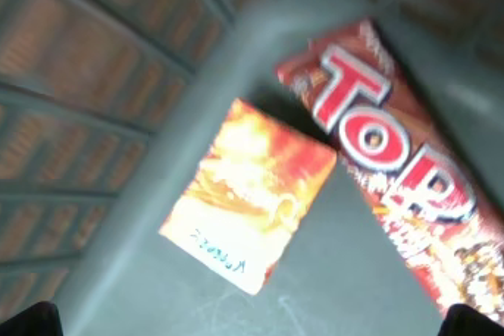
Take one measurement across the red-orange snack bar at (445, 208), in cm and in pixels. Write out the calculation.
Actual size ≈ 4.2 cm
Endpoints: (396, 244), (475, 187)
Size in the image = √((475 − 396)² + (244 − 187)²) = 97 px
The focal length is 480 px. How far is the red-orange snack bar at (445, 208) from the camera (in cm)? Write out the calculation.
Depth = focal length × actual size ÷ size in the image = 480 × 4.2 ÷ 97 = 20.8 cm
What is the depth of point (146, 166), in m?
0.244
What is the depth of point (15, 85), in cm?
14.9
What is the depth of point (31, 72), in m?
0.151
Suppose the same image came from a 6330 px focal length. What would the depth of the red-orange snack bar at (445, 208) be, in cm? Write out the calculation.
Depth = focal length × actual size ÷ size in the image = 6330 × 4.2 ÷ 97 = 274.1 cm
